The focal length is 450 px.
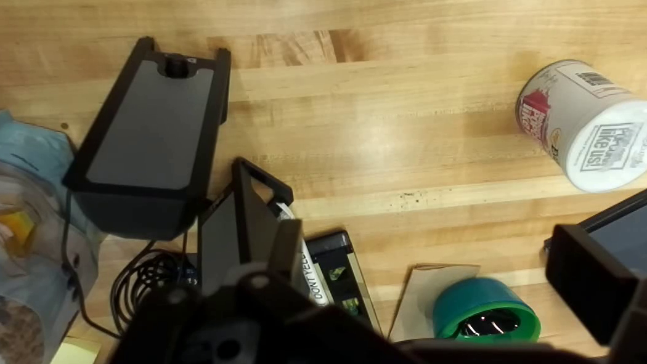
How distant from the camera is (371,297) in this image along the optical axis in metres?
0.514

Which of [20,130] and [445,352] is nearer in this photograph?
[445,352]

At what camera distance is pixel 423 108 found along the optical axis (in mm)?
388

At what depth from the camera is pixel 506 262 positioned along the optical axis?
505 mm

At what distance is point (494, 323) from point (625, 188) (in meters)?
0.201

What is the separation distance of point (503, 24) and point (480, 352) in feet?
1.069

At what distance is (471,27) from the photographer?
353 mm

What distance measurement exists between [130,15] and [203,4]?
0.053 meters

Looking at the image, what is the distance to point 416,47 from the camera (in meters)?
0.359

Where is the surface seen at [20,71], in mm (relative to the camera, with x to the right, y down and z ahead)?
(-226, -82, 350)

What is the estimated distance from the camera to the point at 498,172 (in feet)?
1.421

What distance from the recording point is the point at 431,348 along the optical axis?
0.094 m

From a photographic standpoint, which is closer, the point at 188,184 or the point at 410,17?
the point at 188,184

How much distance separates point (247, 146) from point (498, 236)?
28.4 centimetres

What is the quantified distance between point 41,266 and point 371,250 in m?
0.290

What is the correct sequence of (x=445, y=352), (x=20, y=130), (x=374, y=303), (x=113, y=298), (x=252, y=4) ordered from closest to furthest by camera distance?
(x=445, y=352), (x=252, y=4), (x=20, y=130), (x=113, y=298), (x=374, y=303)

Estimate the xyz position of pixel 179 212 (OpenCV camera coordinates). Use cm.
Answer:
(-7.2, 1.5, 23.1)

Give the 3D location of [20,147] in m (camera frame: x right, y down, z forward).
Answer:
(-0.235, -0.027, 0.363)

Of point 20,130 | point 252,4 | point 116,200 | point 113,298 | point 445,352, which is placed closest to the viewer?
point 445,352

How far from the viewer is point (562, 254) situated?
5.82 inches

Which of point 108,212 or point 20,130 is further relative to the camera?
point 20,130

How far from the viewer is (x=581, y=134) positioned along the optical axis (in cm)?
31.4

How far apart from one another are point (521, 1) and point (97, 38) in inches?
12.62
